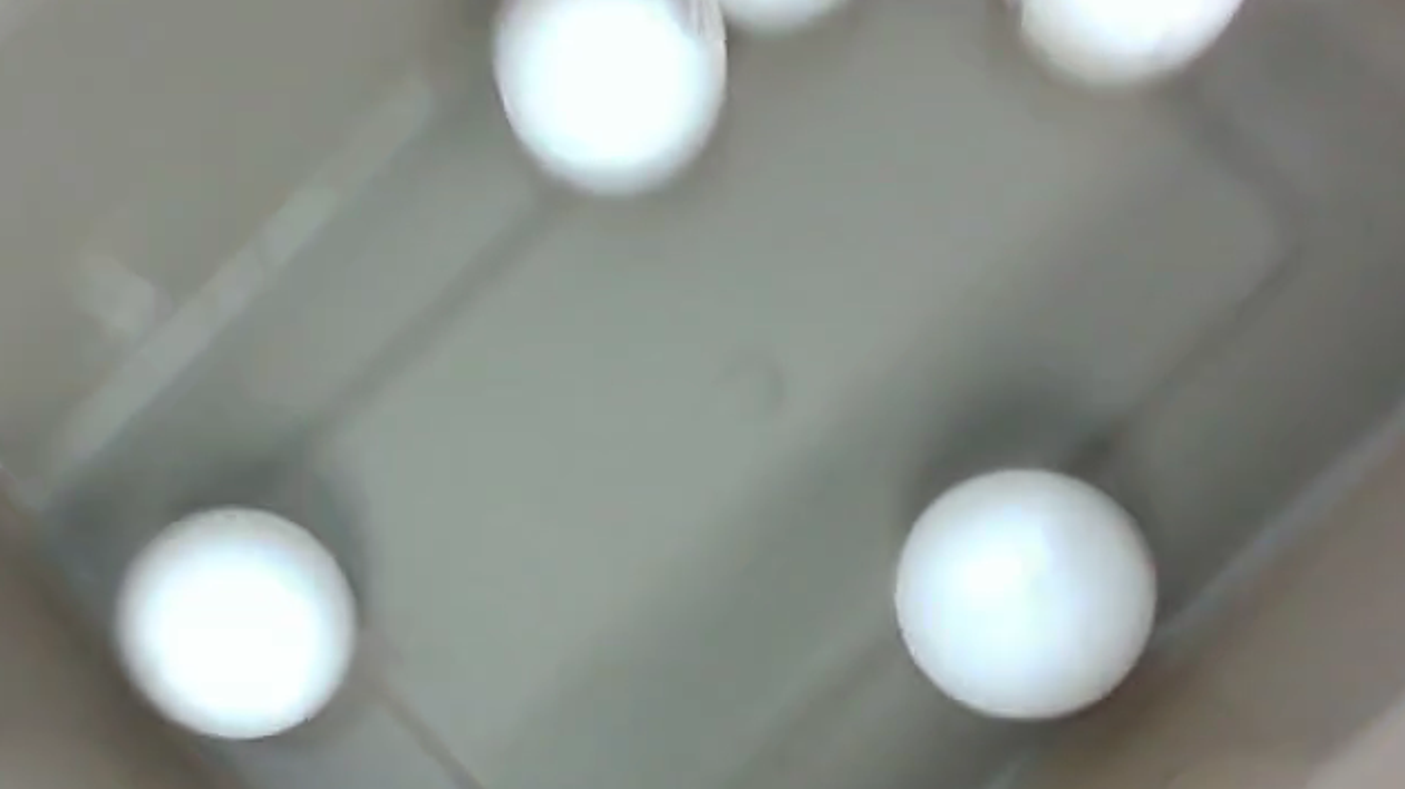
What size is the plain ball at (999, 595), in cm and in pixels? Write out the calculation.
Real span ≈ 3.7 cm
Edge pixels: (895, 595), (1154, 595)
Apparent span = 1154 − 895 = 259 px
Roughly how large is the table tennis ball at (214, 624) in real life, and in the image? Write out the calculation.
Real span ≈ 3.8 cm
Edge pixels: (117, 624), (355, 624)
Apparent span = 355 − 117 = 238 px
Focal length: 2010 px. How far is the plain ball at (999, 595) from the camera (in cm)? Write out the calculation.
Depth = focal length × real span ÷ apparent span = 2010 × 3.7 ÷ 259 = 28.7 cm
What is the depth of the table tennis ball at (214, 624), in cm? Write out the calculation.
Depth = focal length × real span ÷ apparent span = 2010 × 3.8 ÷ 238 = 32.1 cm
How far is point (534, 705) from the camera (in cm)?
32.2
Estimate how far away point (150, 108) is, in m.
0.293
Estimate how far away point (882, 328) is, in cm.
31.8
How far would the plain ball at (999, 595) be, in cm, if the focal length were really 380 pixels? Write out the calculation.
Depth = focal length × real span ÷ apparent span = 380 × 3.7 ÷ 259 = 5.4 cm
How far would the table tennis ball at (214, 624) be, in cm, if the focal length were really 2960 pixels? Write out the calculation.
Depth = focal length × real span ÷ apparent span = 2960 × 3.8 ÷ 238 = 47.3 cm
